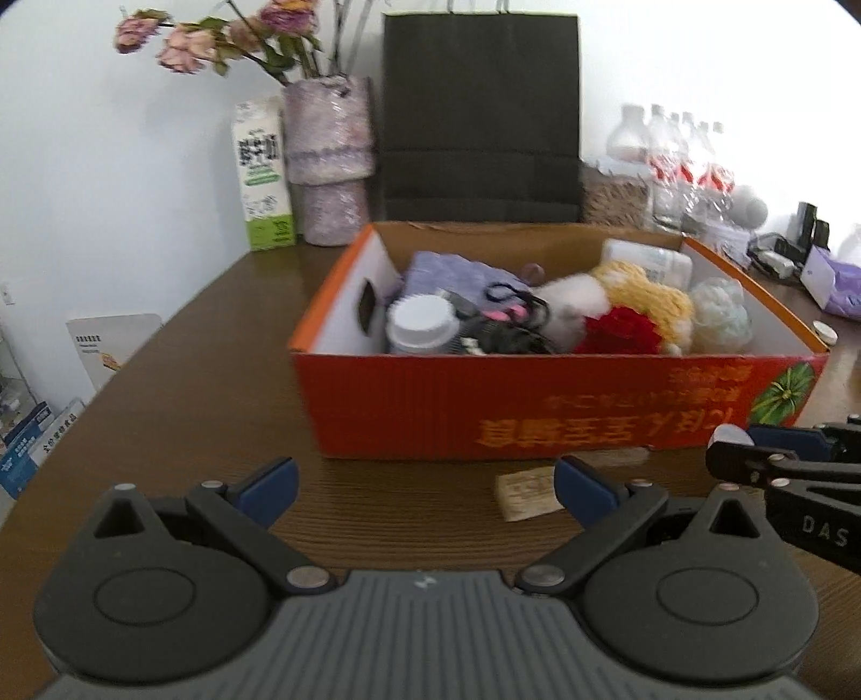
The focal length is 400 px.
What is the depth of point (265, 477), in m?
0.112
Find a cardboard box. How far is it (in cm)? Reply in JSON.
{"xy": [372, 404], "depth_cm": 18.8}
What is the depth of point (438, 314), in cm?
23.8
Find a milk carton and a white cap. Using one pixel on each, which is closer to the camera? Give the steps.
Milk carton: at (258, 132), depth ≈ 46.8 cm
White cap: at (423, 322), depth ≈ 23.3 cm
Comparison: 23.3 < 46.8
Answer: white cap
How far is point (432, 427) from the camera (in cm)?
19.6
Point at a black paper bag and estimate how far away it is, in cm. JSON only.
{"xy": [479, 93], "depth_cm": 41.8}
